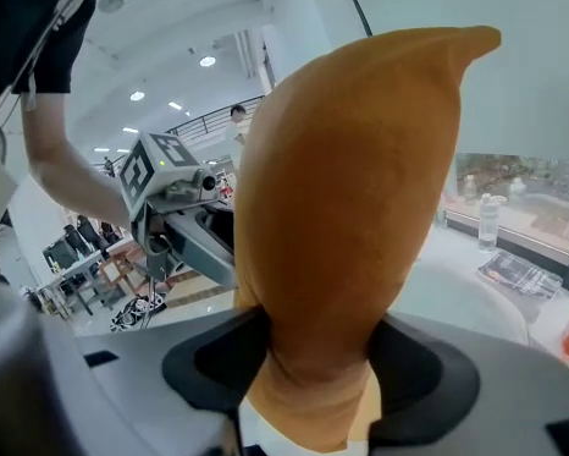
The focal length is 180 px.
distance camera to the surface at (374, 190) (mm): 52
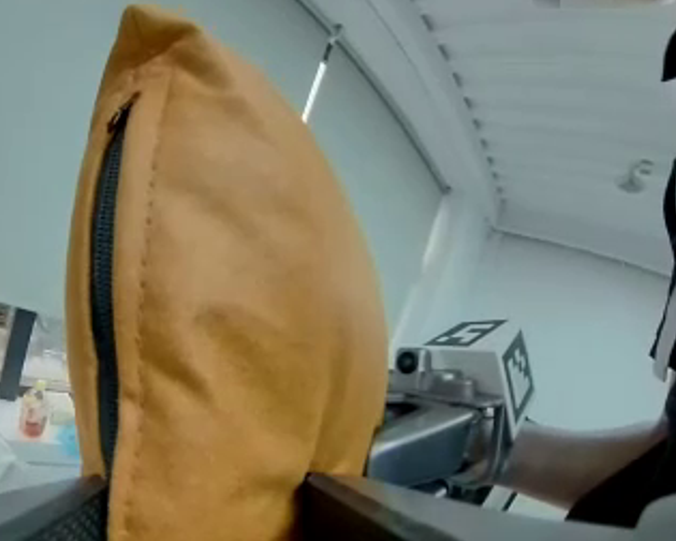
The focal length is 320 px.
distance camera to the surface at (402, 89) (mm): 2099
